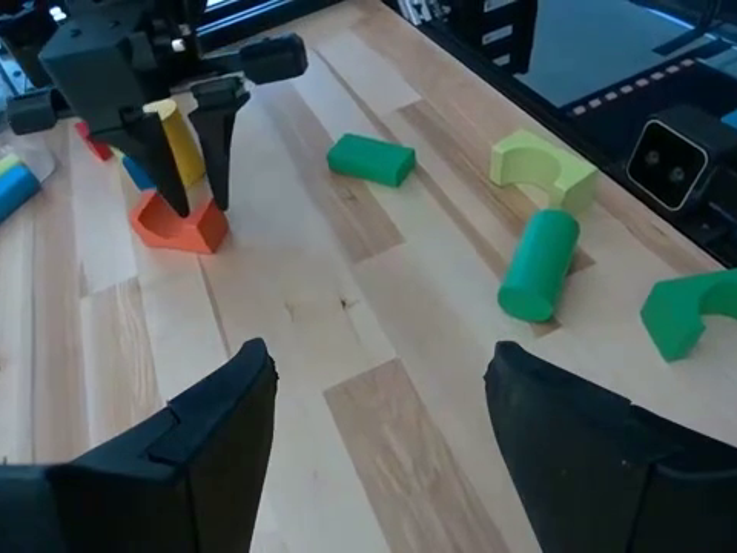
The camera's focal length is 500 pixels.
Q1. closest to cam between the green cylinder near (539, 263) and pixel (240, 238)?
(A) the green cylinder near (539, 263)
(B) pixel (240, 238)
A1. A

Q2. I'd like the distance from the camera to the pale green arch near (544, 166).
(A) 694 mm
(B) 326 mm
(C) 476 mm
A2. B

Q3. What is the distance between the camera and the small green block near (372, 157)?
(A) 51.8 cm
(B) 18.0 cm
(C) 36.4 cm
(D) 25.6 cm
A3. C

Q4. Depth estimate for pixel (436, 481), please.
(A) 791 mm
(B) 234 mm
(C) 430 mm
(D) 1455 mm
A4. B

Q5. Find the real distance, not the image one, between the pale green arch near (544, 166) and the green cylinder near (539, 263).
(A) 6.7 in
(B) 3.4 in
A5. B

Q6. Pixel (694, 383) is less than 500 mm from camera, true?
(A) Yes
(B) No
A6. A

